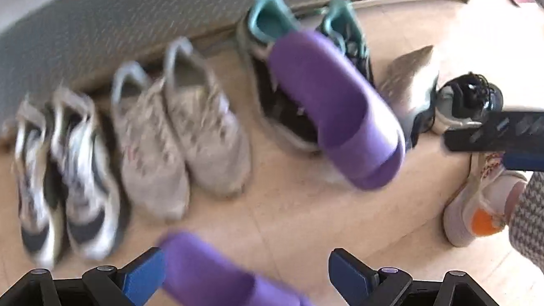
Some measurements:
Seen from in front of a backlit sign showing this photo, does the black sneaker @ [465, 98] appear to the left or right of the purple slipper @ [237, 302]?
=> right
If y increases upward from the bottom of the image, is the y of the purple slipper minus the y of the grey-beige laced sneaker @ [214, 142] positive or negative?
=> negative
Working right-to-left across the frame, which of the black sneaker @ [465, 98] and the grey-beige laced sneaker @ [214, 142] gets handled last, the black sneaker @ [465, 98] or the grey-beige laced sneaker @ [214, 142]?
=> the grey-beige laced sneaker
